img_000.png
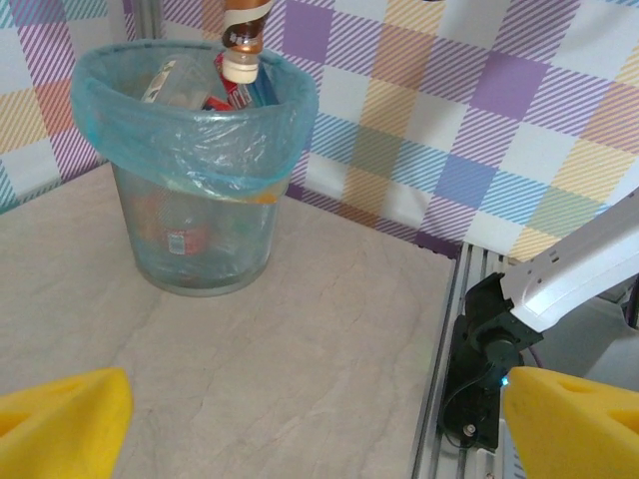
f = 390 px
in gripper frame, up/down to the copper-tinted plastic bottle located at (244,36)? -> Up: 8.5 centimeters.
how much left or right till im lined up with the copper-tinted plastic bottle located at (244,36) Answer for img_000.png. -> Left: 6.8 centimeters.
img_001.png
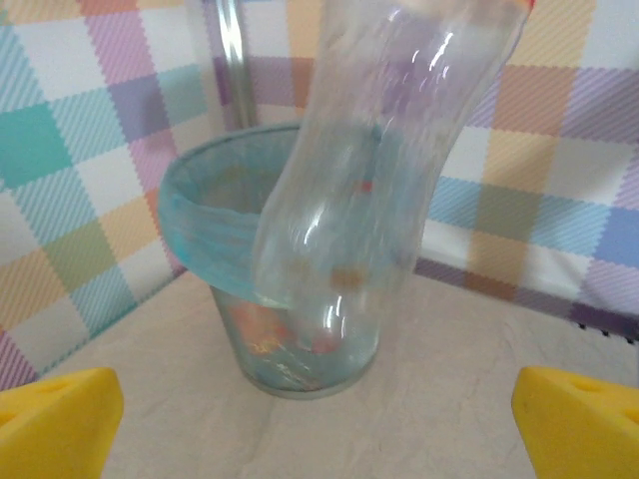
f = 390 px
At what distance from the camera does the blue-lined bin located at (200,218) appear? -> 33.9 centimeters.
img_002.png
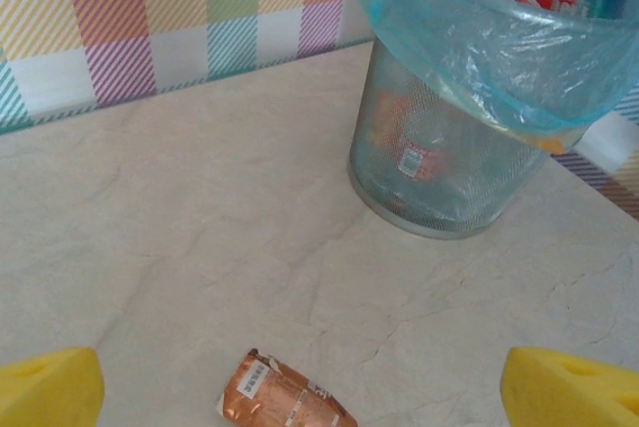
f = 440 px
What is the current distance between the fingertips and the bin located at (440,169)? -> 40.8 centimeters.
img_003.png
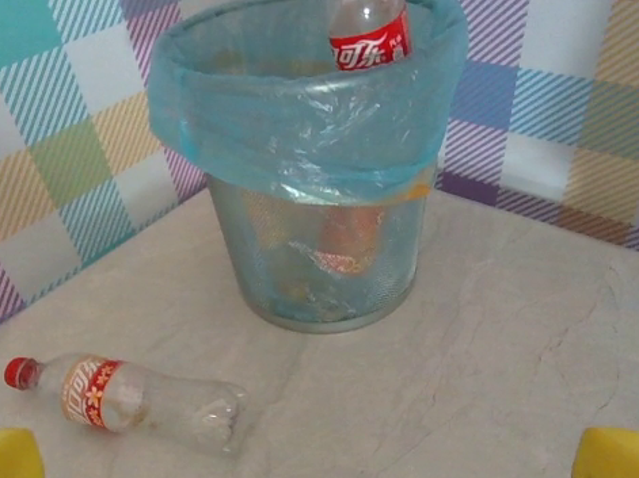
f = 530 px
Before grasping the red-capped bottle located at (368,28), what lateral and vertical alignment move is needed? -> Right: 4.6 centimeters, then up: 5.2 centimeters.
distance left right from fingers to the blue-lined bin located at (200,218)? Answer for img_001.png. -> Left: 9.8 centimeters.
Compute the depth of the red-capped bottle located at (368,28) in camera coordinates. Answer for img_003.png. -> 37.5 centimeters.
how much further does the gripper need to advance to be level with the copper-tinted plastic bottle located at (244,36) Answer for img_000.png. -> 36.4 centimeters.
